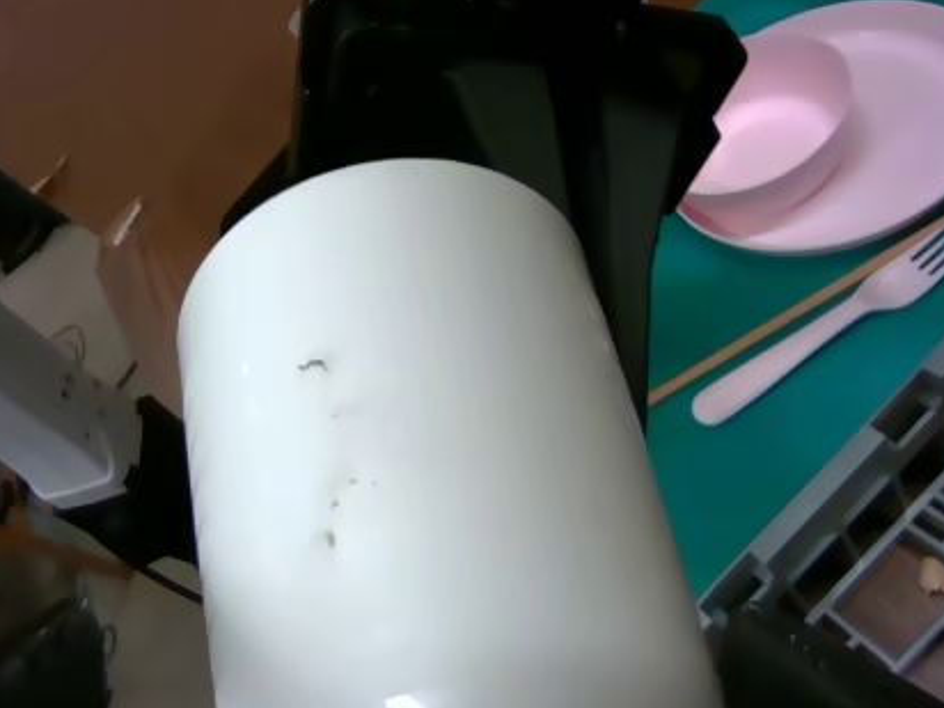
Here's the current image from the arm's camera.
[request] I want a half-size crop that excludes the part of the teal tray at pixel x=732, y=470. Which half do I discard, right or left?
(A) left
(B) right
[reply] (B) right
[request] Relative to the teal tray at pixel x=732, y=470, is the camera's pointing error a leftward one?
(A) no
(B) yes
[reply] (B) yes
